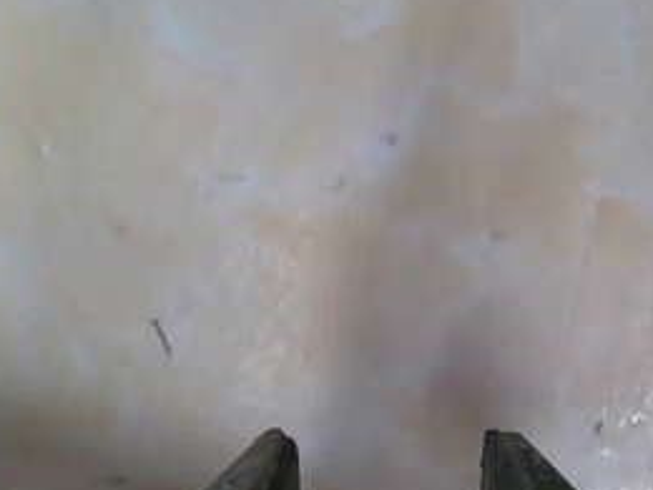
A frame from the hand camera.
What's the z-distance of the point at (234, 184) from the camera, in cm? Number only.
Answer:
18.3
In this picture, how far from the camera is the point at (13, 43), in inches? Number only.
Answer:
7.3
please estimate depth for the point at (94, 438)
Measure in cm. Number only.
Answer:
19.1
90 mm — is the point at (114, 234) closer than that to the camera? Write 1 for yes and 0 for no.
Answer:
0
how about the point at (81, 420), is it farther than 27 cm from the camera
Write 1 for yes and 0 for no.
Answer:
0
